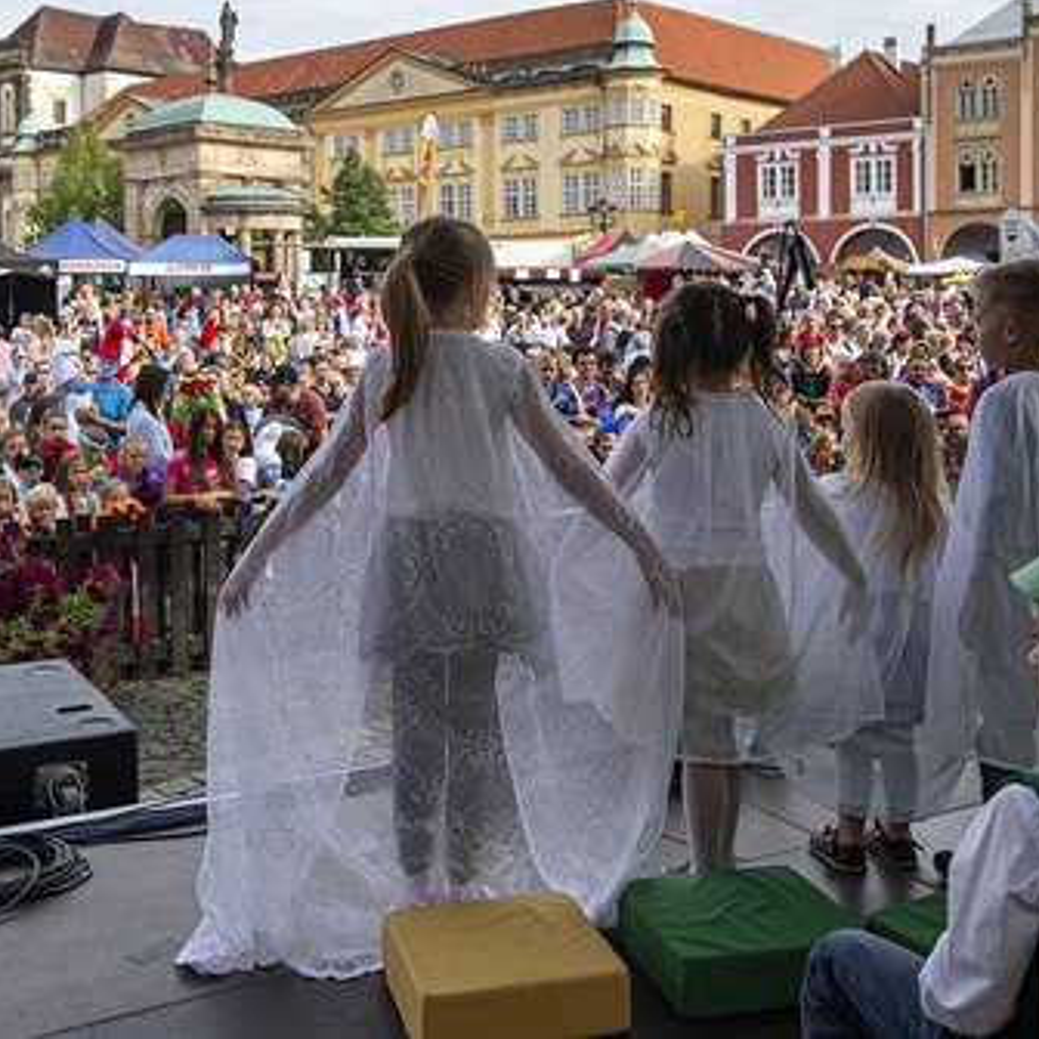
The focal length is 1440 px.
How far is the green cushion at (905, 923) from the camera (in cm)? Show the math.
Endpoints: (864, 923), (946, 923)
Physical span ≈ 21.2 cm
Apparent span = 946 − 864 = 82 px
Depth = focal length × physical span ÷ apparent span = 1440 × 21.2 ÷ 82 = 372.3 cm
